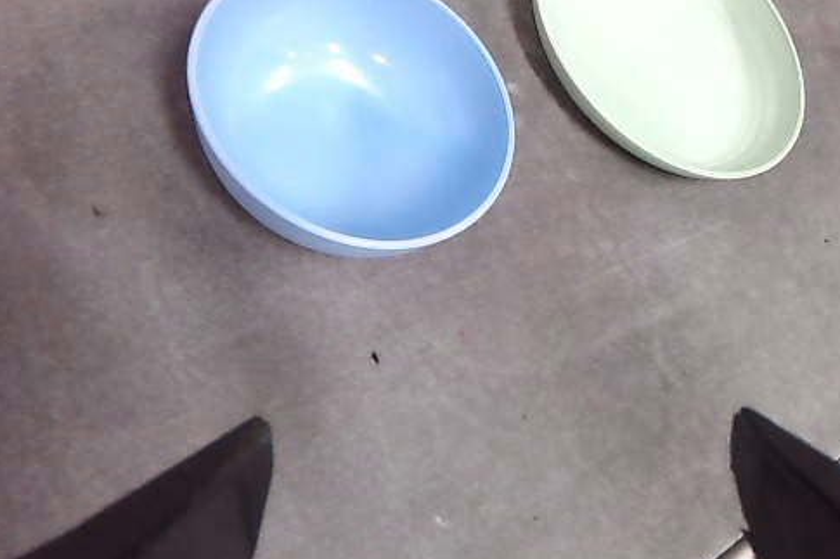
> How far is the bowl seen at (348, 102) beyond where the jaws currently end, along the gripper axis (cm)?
Roughly 27.0 cm.
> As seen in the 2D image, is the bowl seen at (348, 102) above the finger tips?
Yes.
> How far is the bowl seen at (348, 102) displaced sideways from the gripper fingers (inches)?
Best guess: 3.0 in to the left.
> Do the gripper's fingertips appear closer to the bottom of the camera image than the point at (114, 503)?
No.
